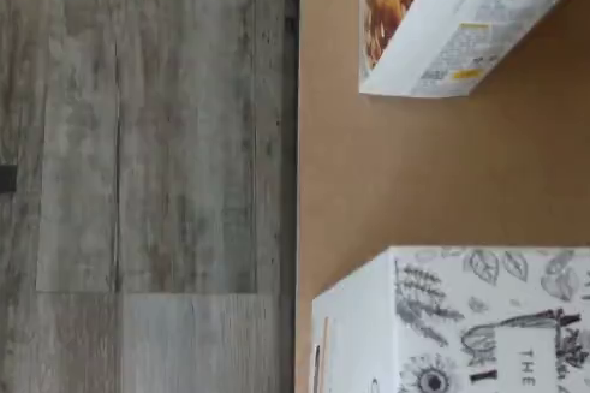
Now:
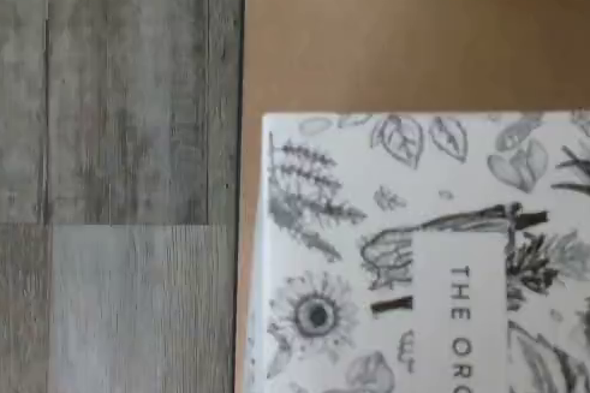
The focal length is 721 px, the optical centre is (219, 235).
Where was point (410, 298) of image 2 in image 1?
[495, 371]
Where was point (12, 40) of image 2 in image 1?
[89, 136]
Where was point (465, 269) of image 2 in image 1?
[530, 352]
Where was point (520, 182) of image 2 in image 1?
[562, 295]
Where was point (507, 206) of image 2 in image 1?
[554, 310]
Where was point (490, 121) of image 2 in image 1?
[541, 254]
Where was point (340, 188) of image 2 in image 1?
[445, 297]
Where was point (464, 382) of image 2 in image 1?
out of view
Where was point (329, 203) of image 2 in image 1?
[438, 307]
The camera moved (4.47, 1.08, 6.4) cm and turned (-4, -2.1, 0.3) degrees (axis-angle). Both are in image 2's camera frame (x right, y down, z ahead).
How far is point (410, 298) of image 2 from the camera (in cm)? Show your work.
Match in image 1: (495, 371)
Lens distortion: small
With the camera's turn undone = (495, 371) rotated by (4, 2.1, -0.3) degrees = (523, 320)
Parallax in x = 523 - 410 = 113 px
Pixels from centre = 523 - 219 = 304 px
Depth = (focal length × move right - pixels from centre × move ahead) / parallax = (721 × 4.47 - 304 × 6.4) / 113 = (3222.87 - 1945.6) / 113 = 1277.27 / 113 = 11.3 cm
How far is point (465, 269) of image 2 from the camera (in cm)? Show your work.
Match in image 1: (530, 352)
Lens distortion: small
With the camera's turn undone = (530, 352) rotated by (4, 2.1, -0.3) degrees = (559, 301)
Parallax in x = 559 - 465 = 94 px
Pixels from centre = 559 - 219 = 340 px
Depth = (focal length × move right - pixels from centre × move ahead) / parallax = (721 × 4.47 - 340 × 6.4) / 94 = (3222.87 - 2176) / 94 = 1046.87 / 94 = 11.1 cm
